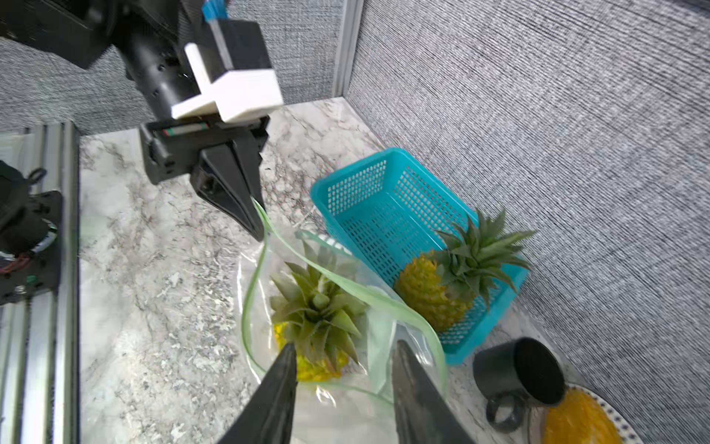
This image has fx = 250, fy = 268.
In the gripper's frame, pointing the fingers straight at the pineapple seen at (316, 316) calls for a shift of 3 centimeters left and 9 centimeters down.
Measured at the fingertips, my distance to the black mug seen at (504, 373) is 40 centimeters.
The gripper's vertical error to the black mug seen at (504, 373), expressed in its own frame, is 27 centimeters down.
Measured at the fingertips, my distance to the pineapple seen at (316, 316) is 14 centimeters.
